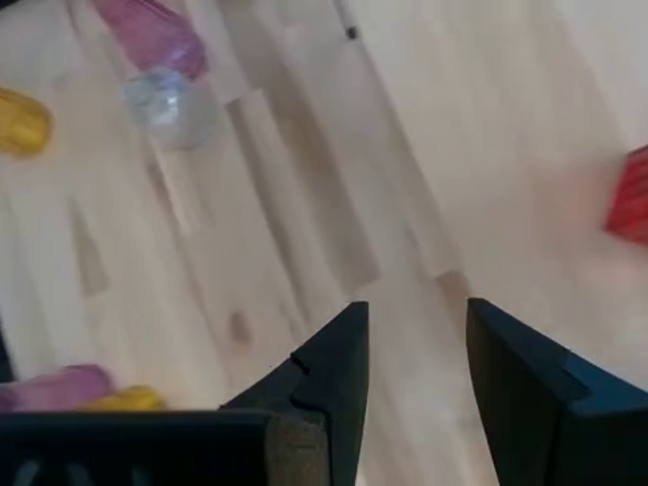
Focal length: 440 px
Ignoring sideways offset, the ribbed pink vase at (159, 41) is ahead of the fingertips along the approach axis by 0.370 meters.
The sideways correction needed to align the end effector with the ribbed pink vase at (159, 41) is 0.224 meters to the left.
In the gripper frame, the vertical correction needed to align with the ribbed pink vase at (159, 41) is 0.093 meters up.
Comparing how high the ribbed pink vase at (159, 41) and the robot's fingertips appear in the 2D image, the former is higher.
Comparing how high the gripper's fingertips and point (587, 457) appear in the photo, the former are higher.
